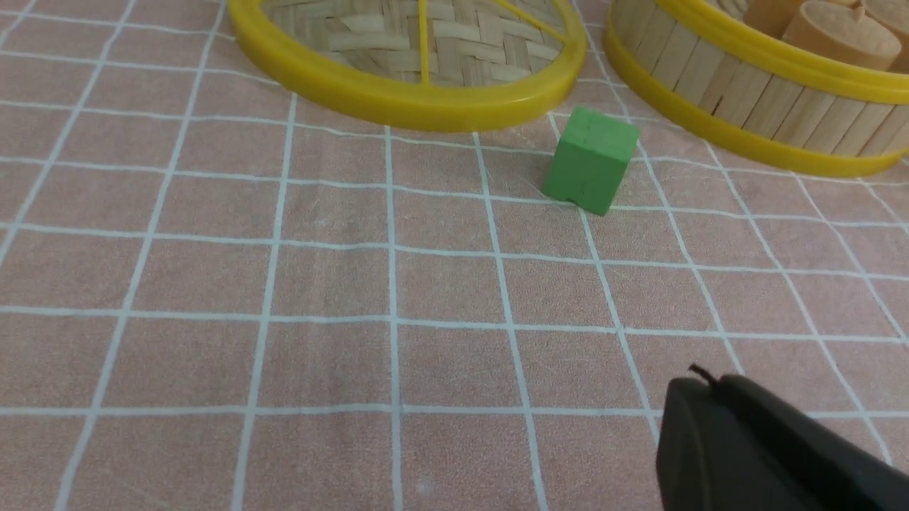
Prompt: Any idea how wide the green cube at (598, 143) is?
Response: Approximately 3.4 centimetres

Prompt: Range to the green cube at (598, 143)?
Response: Approximately 30.8 centimetres

